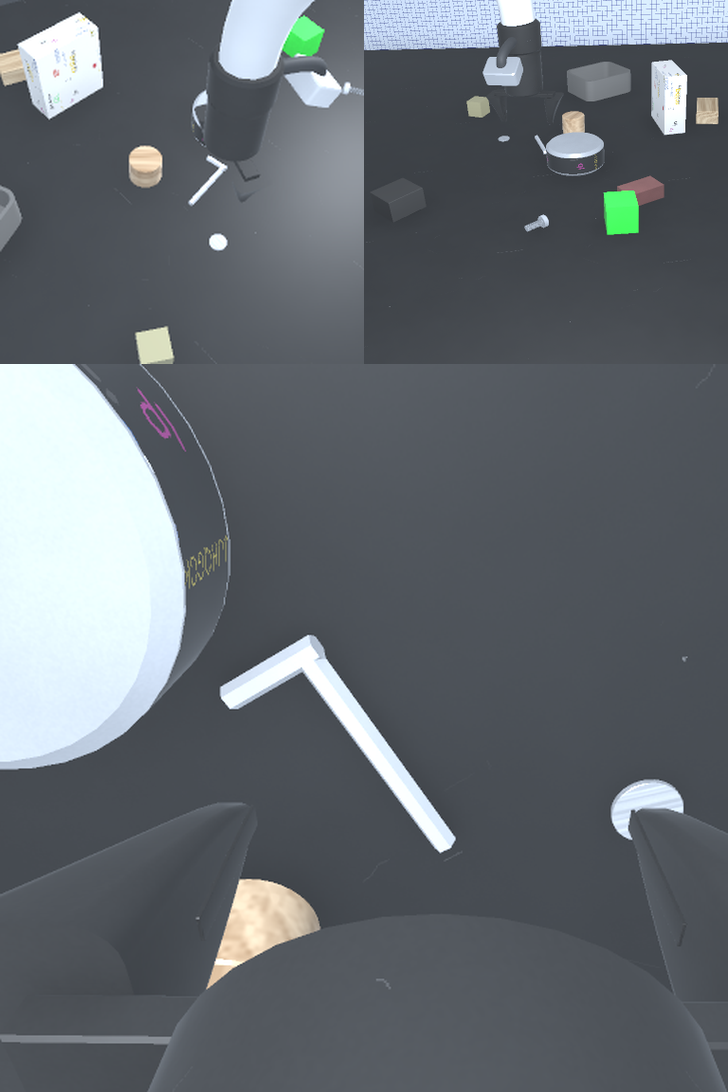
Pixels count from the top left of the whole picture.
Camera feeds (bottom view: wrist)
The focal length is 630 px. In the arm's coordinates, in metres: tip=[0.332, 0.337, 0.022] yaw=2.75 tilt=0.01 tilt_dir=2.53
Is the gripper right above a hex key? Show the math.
Hex key: pixel (349, 716)
Where the gripper would land: (442, 710)
Error right in the image ≈ -0.022 m
Error up in the image ≈ 0.002 m
Image right, in the arm's axes = (cos(yaw), sin(yaw)) = (cos(2.75), sin(2.75)) = (-0.924, 0.382)
Image up, in the arm's axes = (-sin(yaw), cos(yaw)) = (-0.382, -0.924)
Move = error right * image right + error up * image up = -0.022 * (-0.924, 0.382) + 0.002 * (-0.382, -0.924) = (0.020, -0.010) m
New position = tip + move = (0.332, 0.337) + (0.020, -0.010) = (0.352, 0.327) m
Length of the move = sqrt(0.020^2 + (-0.010)^2) = 0.022 m
Lined up (within 0.02 m)? 0.022 >= 0.02, so no
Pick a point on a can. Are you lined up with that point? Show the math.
Can: pixel (80, 557)
Where the gripper would land: (442, 710)
Error right in the image ≈ -0.060 m
Error up in the image ≈ 0.045 m
Image right, in the arm's axes = (cos(yaw), sin(yaw)) = (cos(2.75), sin(2.75)) = (-0.924, 0.382)
Image up, in the arm's axes = (-sin(yaw), cos(yaw)) = (-0.382, -0.924)
Move = error right * image right + error up * image up = -0.060 * (-0.924, 0.382) + 0.045 * (-0.382, -0.924) = (0.038, -0.065) m
New position = tip + move = (0.332, 0.337) + (0.038, -0.065) = (0.370, 0.272) m
Length of the move = sqrt(0.038^2 + (-0.065)^2) = 0.075 m
Lined up (within 0.02 m)? 0.075 >= 0.02, so no
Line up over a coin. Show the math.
Coin: pixel (641, 798)
Where the gripper would land: (442, 710)
Error right in the image ≈ 0.052 m
Error up in the image ≈ -0.025 m
Image right, in the arm's axes = (cos(yaw), sin(yaw)) = (cos(2.75), sin(2.75)) = (-0.924, 0.382)
Image up, in the arm's axes = (-sin(yaw), cos(yaw)) = (-0.382, -0.924)
Move = error right * image right + error up * image up = 0.052 * (-0.924, 0.382) + (-0.025) * (-0.382, -0.924) = (-0.038, 0.043) m
New position = tip + move = (0.332, 0.337) + (-0.038, 0.043) = (0.294, 0.380) m
Length of the move = sqrt((-0.038)^2 + 0.043^2) = 0.057 m
Already lined up (within 0.02 m)? 0.057 >= 0.02, so no
